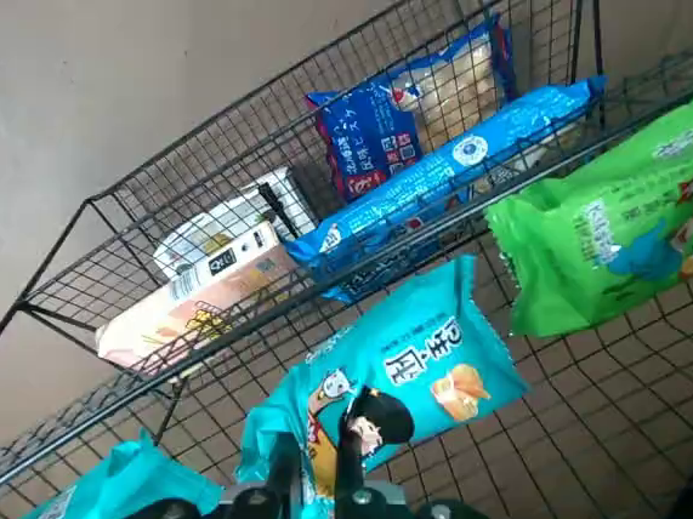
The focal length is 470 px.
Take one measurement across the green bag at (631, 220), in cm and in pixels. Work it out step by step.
Real size ≈ 4.6 cm
Edge pixels: (598, 157), (666, 286)
Size in pixels = sqrt((666 - 598)^2 + (286 - 157)^2) = 146 px
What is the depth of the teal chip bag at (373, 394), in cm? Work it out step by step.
Real size ≈ 4.2 cm
Edge pixels: (333, 336), (406, 441)
Size in pixels = sqrt((406 - 333)^2 + (441 - 336)^2) = 128 px
Distance from the camera = focal length * real size / size in pixels = 470 * 4.2 / 128 = 15.4 cm
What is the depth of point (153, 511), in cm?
10.2
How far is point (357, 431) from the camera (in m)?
0.149
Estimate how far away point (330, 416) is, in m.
0.149
